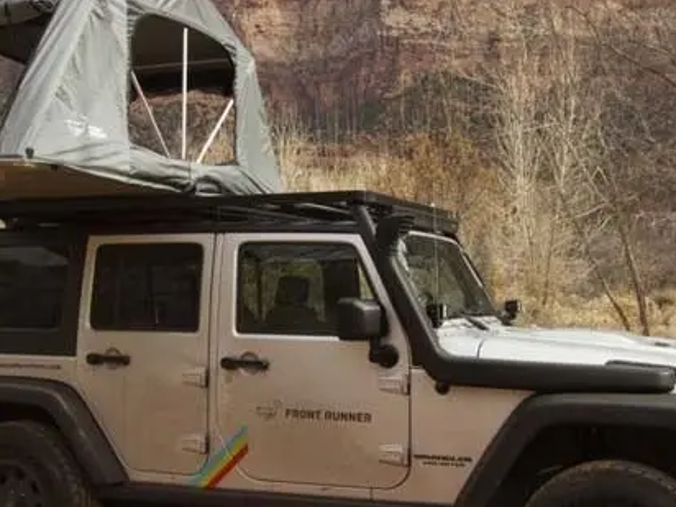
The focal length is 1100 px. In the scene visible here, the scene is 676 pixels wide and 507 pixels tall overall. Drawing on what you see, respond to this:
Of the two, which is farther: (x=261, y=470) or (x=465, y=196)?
(x=465, y=196)

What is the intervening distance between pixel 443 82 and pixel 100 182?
34.4 meters

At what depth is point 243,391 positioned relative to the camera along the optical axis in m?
5.59

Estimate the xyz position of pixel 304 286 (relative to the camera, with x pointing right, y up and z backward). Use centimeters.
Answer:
(-17, -17, -559)

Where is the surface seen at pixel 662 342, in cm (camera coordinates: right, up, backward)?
(165, -45, -570)

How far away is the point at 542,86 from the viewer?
23756 millimetres

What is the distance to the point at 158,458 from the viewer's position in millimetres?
5769

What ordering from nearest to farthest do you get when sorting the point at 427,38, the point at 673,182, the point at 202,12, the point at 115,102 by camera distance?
the point at 115,102
the point at 202,12
the point at 673,182
the point at 427,38

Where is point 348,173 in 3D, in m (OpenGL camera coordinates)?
(0.26, 2.02, -27.71)

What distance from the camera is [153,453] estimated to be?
18.9 ft

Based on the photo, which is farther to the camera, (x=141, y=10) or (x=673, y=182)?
(x=673, y=182)

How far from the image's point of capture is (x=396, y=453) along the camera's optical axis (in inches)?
207

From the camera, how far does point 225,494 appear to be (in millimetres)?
5611

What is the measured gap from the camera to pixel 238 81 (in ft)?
26.0

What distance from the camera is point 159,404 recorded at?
5.77 m

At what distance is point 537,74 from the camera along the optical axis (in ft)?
78.6

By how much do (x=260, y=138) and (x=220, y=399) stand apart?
2.81m

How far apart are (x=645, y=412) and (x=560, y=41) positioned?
15601 mm

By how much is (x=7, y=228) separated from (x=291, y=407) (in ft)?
7.05

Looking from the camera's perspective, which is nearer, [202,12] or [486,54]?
[202,12]

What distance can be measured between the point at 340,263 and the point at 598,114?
516 inches

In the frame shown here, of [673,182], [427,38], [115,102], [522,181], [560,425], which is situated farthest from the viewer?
[427,38]

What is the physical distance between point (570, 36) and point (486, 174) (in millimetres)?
5454
